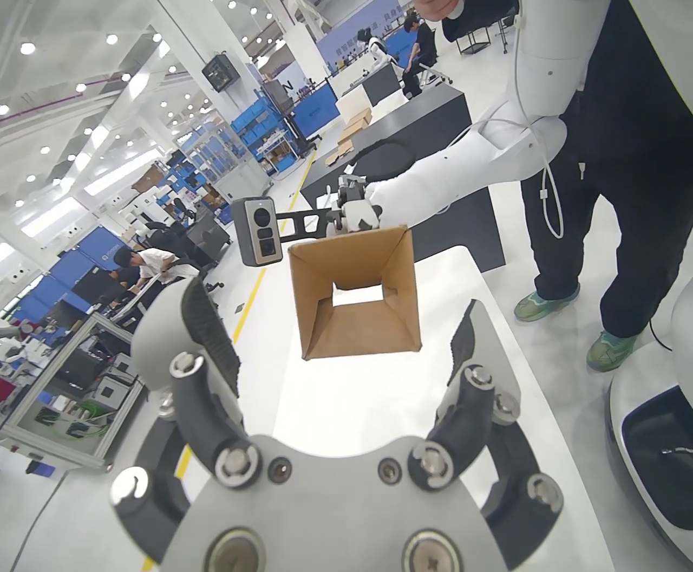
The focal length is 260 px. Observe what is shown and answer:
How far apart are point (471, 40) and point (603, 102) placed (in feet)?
17.799

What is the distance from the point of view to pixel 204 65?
4270mm

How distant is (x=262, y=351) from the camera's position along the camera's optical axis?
2027 millimetres

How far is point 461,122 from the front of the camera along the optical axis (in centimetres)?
91.7

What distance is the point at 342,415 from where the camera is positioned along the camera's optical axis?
57.8 centimetres

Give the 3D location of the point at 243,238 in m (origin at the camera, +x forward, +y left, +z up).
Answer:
(0.250, 0.092, 0.050)

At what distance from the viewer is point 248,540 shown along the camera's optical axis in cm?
4.7

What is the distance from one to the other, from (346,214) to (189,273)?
11.552ft

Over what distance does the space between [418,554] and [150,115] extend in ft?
26.099

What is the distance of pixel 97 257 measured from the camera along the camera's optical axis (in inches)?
161.28

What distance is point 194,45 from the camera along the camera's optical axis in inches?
159.70

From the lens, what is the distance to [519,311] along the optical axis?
116.7 cm

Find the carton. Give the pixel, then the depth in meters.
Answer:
[356,330], 0.182 meters

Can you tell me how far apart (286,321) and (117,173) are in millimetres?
6357

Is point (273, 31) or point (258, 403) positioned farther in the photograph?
point (273, 31)

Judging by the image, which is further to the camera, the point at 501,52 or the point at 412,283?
the point at 501,52

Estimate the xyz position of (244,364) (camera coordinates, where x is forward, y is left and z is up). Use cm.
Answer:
(204.5, 74.7, -59.9)

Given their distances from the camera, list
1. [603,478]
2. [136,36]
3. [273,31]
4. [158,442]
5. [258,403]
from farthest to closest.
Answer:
1. [273,31]
2. [136,36]
3. [258,403]
4. [603,478]
5. [158,442]
